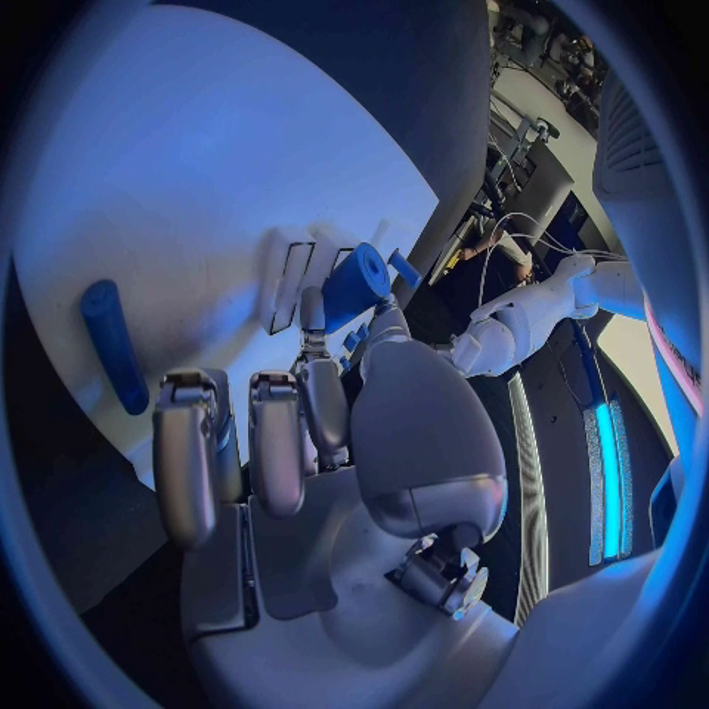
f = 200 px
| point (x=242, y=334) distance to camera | 11.6 cm |
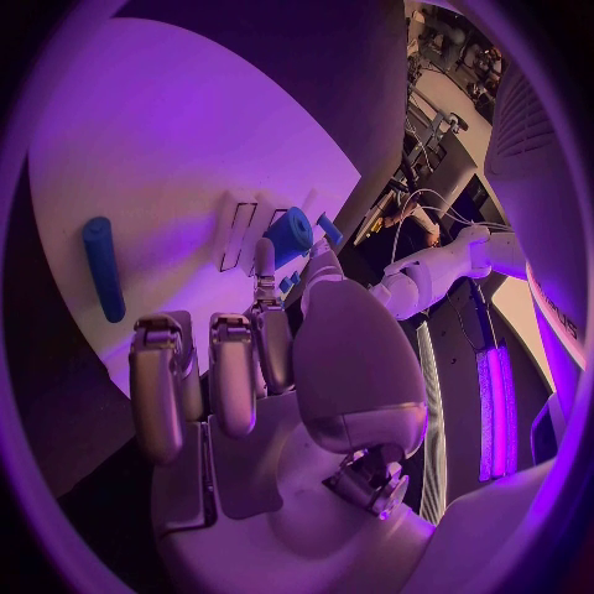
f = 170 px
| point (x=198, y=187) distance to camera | 7.9 cm |
